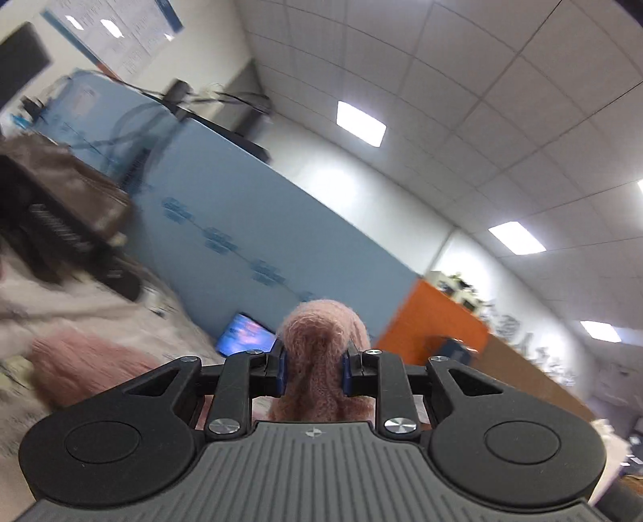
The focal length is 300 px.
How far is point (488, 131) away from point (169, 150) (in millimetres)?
2482

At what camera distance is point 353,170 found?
165.21 inches

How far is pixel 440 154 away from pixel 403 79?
990 millimetres

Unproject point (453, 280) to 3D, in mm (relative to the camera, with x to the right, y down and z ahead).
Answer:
(1849, 170, 3575)

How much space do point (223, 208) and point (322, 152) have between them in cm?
413.6

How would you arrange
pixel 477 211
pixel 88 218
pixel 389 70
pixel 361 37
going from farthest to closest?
pixel 477 211
pixel 389 70
pixel 361 37
pixel 88 218

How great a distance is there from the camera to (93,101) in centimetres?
45.8

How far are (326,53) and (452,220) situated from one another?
9.477 ft

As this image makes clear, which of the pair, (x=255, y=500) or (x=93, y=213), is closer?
(x=255, y=500)

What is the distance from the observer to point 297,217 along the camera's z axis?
0.449 m

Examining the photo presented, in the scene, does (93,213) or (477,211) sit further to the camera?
(477,211)

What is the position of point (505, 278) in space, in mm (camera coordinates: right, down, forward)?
(2968, 163, 3878)

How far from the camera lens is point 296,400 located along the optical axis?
0.365 feet

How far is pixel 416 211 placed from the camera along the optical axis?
161.65 inches

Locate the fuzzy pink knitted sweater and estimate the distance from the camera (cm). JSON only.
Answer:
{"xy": [321, 341], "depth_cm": 11.0}

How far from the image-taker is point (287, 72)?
3.017 m

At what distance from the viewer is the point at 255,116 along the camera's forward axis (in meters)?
0.500

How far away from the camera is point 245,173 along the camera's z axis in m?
0.437
